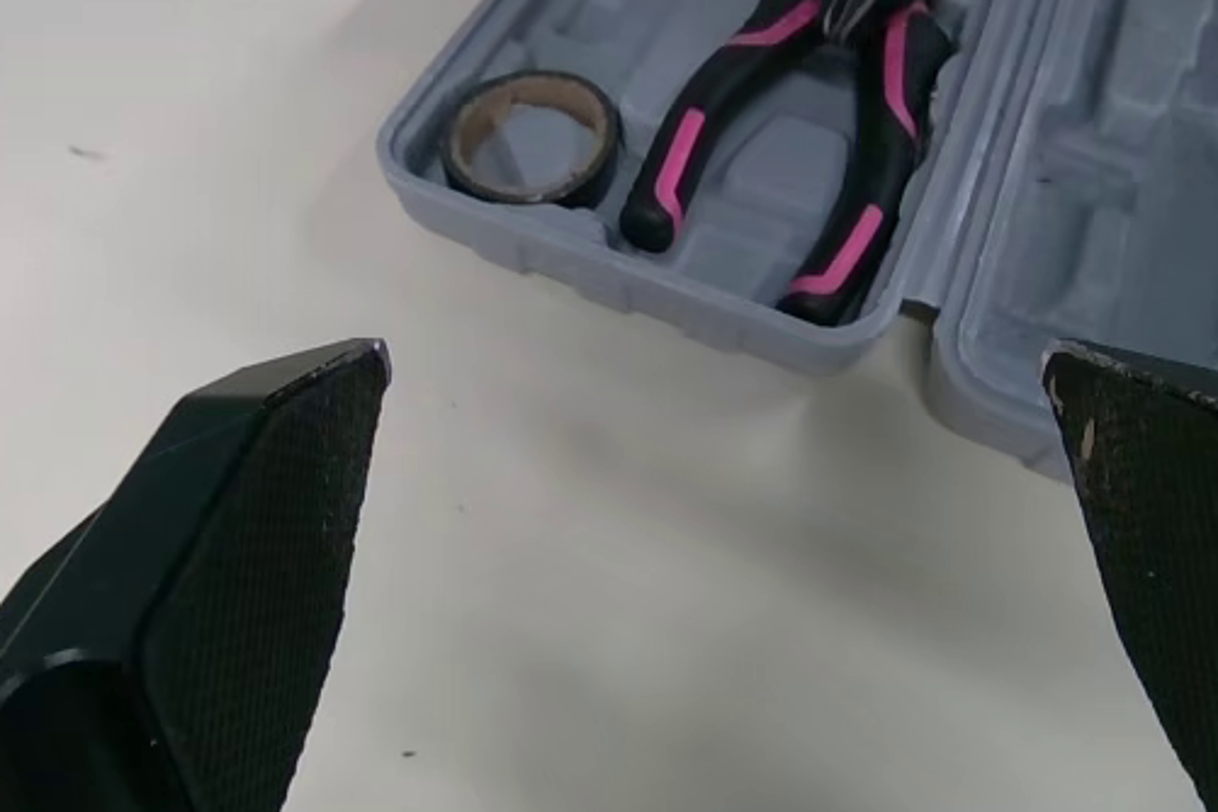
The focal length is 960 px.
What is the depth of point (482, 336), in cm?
21.6
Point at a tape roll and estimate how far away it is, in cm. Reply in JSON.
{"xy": [489, 105], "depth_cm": 24.1}
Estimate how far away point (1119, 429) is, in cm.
8.8
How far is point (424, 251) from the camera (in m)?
0.229
